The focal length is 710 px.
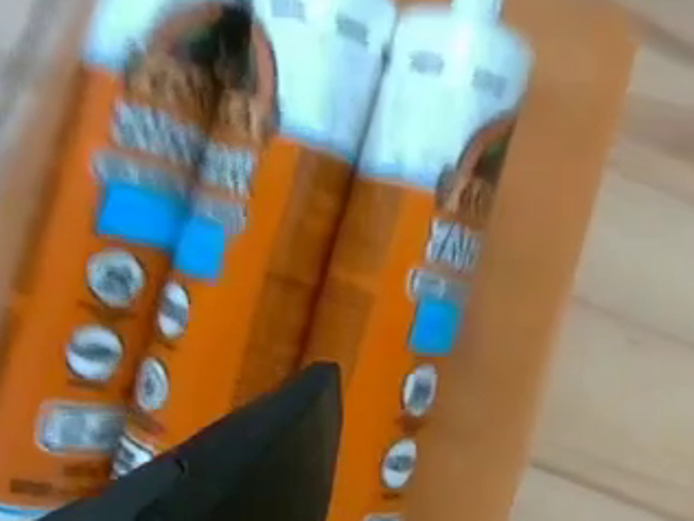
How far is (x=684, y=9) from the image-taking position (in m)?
0.309

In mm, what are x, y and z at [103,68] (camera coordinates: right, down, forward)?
(-75, -61, 235)

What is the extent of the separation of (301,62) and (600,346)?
0.546 feet

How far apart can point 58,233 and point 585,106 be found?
18.9cm

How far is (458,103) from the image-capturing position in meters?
0.217

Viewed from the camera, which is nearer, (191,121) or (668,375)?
(191,121)

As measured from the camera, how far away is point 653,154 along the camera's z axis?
297 millimetres

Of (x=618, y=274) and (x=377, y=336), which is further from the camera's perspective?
(x=618, y=274)

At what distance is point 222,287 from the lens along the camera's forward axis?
0.226 meters

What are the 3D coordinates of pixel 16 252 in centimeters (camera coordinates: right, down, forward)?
(-10.5, -0.3, 24.5)

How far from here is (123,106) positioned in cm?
23.1

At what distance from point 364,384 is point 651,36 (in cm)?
21.3

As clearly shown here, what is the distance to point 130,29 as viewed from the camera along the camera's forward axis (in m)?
0.232

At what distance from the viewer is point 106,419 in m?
0.237

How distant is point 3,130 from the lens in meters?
0.312

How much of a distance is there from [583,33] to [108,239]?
0.178 m

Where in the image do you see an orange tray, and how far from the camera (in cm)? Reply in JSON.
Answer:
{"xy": [581, 130], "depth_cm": 26.4}
